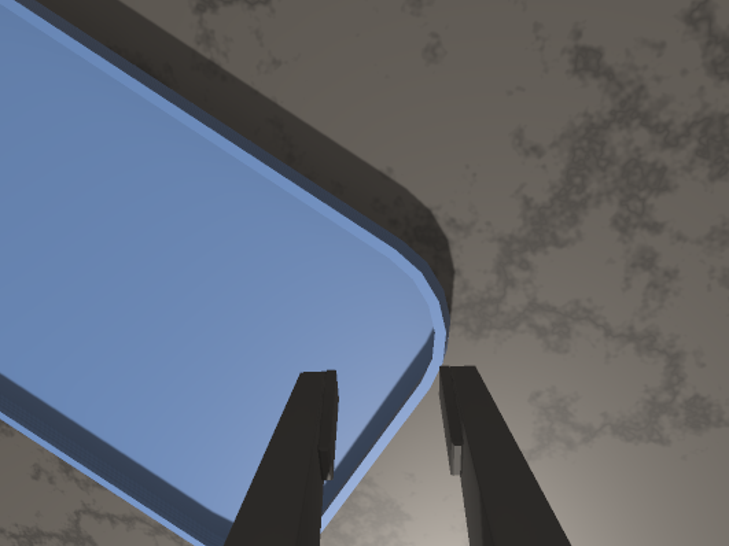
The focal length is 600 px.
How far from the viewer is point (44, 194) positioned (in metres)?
0.216

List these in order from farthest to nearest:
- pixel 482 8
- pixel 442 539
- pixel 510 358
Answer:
pixel 442 539 > pixel 510 358 > pixel 482 8

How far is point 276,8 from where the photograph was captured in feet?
0.583

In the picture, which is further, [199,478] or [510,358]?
[199,478]

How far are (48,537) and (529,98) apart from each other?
0.279 metres

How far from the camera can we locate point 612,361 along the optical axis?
0.183 meters

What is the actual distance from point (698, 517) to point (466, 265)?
0.115m

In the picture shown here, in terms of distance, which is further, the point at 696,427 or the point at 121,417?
the point at 121,417

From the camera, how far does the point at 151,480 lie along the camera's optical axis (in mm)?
246

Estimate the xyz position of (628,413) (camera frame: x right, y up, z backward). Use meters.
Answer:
(0.084, -0.045, -0.187)

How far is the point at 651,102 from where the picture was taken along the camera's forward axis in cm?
15.9

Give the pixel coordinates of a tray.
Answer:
(159,276)

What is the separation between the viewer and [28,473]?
269mm

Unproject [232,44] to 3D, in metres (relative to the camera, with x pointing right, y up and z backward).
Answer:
(-0.039, 0.068, -0.185)

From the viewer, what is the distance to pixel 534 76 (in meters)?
0.165

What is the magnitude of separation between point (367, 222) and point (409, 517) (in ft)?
0.376

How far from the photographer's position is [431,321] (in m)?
0.192

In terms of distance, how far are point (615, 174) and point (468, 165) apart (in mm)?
41
